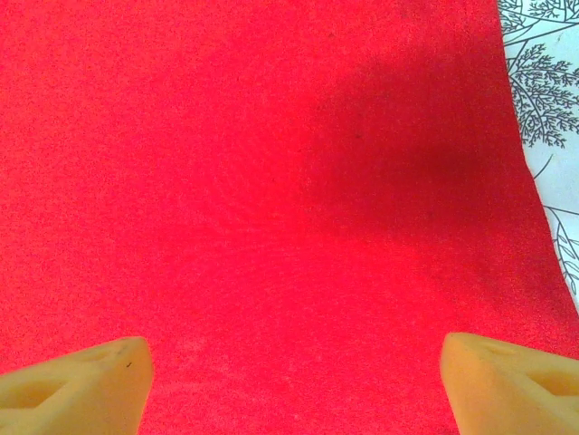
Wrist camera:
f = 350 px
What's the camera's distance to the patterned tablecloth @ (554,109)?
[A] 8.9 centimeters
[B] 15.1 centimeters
B
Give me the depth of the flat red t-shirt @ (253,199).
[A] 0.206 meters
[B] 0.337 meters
A
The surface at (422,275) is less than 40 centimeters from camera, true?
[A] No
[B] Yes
B
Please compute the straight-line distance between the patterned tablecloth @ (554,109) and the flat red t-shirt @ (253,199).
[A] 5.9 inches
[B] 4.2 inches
A
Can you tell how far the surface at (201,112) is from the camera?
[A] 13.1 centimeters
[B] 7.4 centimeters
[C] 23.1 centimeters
C
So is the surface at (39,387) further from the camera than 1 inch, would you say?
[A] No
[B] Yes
B
